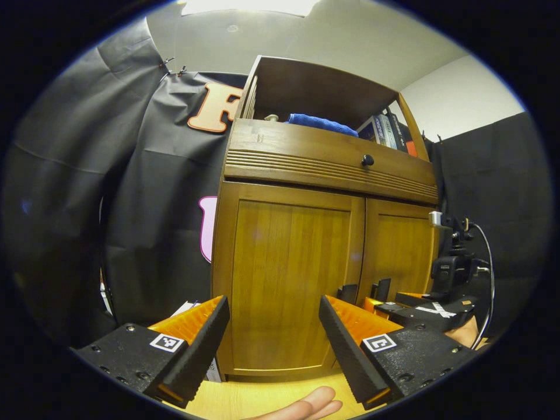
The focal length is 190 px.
Looking through the camera, the surface at 258,304 is about 27 centimeters away.
The distance between the lens and the surface at 234,105 is 75 centimeters.
The camera is separated from the surface at 290,148 by 33 centimeters.
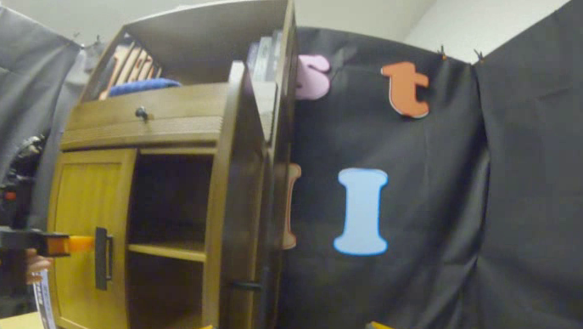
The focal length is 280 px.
Looking through the camera, the surface at 429,84 is about 99 centimeters away.
The distance between the lens and the surface at 345,53 is 101 centimeters.
The camera is separated from the surface at 328,120 by 92 centimeters.
